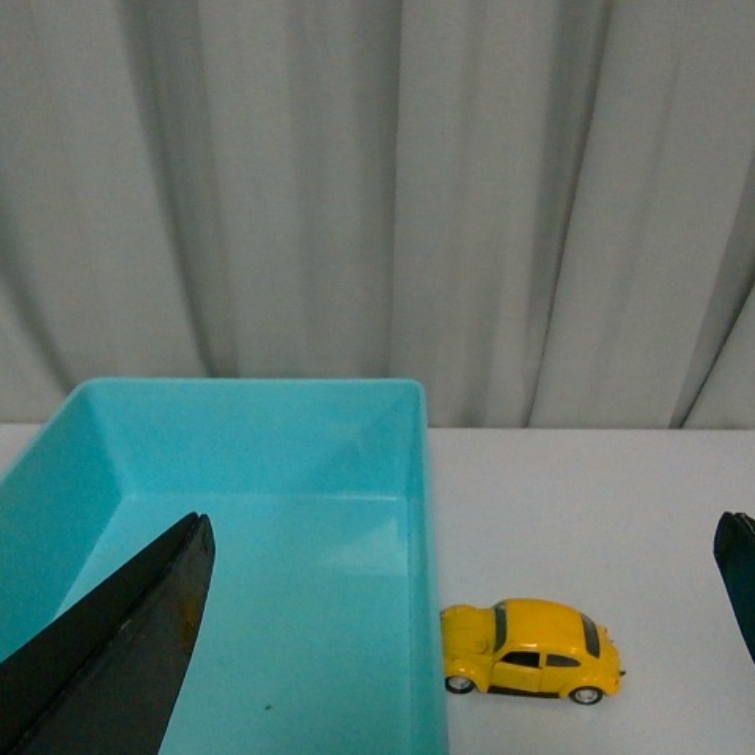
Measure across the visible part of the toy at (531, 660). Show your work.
True size ≈ 5.0 cm
Endpoints: (528, 694), (537, 600)
Apparent size = √((537 - 528)² + (694 - 600)²) = 94 px
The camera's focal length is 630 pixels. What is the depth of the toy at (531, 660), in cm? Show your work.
Depth = focal length × true size / apparent size = 630 × 5.0 / 94 = 33.5 cm
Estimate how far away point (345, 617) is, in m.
0.396
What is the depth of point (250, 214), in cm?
45.1
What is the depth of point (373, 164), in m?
0.444
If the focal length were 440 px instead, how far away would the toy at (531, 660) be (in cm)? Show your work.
Depth = focal length × true size / apparent size = 440 × 5.0 / 94 = 23.4 cm
